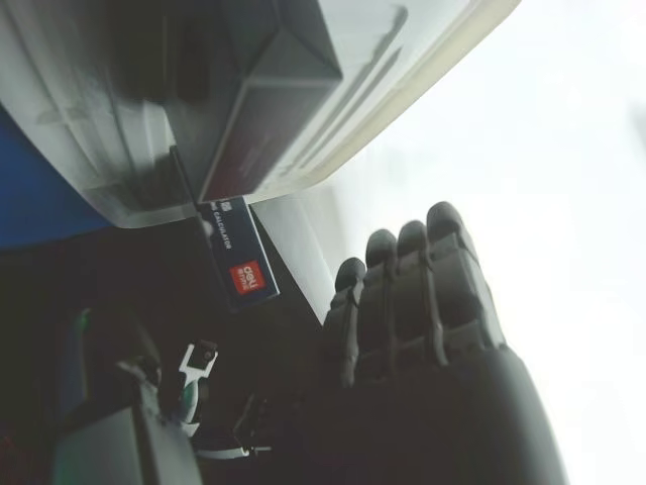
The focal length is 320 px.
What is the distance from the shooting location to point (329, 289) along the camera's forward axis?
0.48 meters

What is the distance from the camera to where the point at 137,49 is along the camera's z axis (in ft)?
0.43

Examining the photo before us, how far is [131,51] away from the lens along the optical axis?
0.13 m

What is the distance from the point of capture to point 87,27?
0.12 metres

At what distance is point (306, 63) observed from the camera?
0.316 feet
